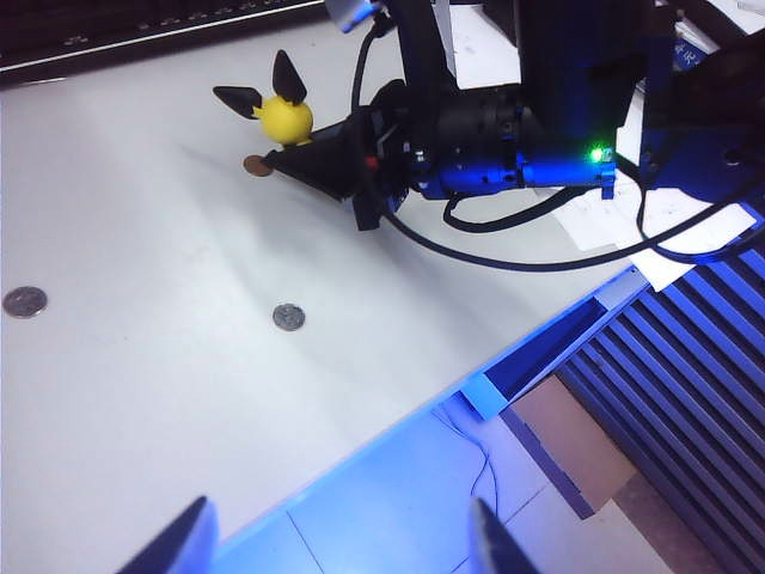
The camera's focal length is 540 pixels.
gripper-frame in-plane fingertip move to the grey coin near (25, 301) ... 177 millimeters left / 60 millimeters down
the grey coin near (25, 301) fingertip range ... 253 millimeters
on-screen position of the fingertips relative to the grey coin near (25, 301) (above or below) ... below
